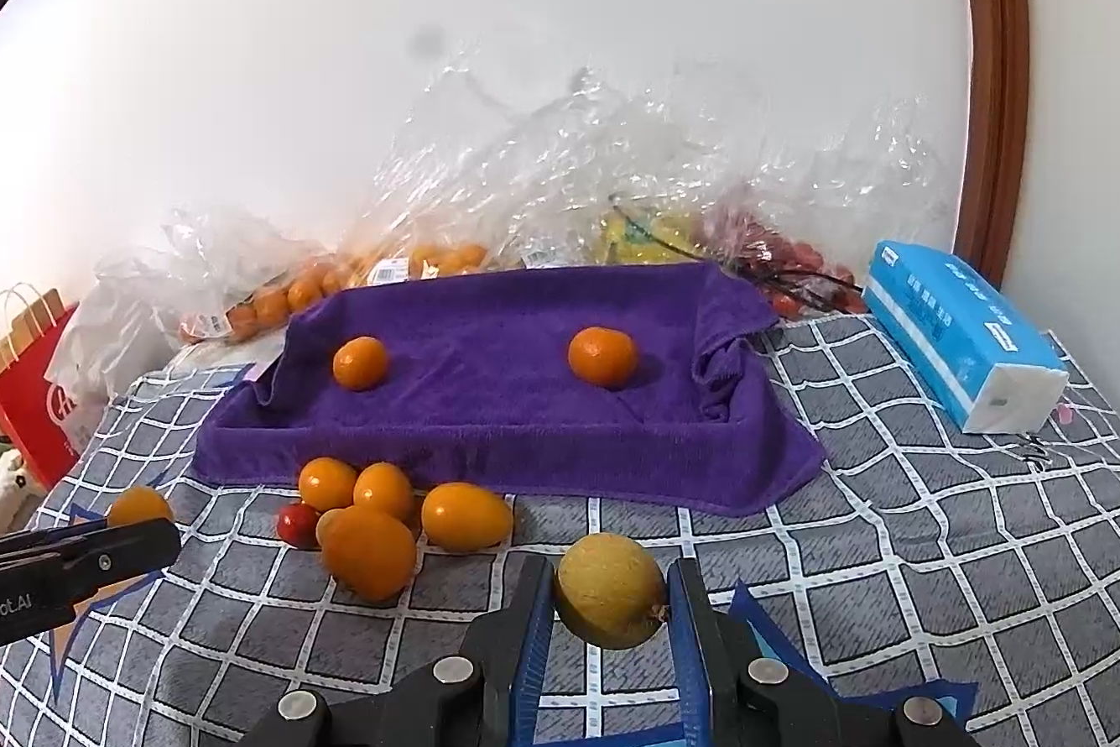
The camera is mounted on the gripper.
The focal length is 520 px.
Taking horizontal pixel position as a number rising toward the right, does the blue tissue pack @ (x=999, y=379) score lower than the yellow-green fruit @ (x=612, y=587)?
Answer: no
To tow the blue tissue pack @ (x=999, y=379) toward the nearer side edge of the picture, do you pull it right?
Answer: yes
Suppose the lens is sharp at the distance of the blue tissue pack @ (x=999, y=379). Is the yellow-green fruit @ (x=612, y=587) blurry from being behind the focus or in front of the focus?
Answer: in front of the focus
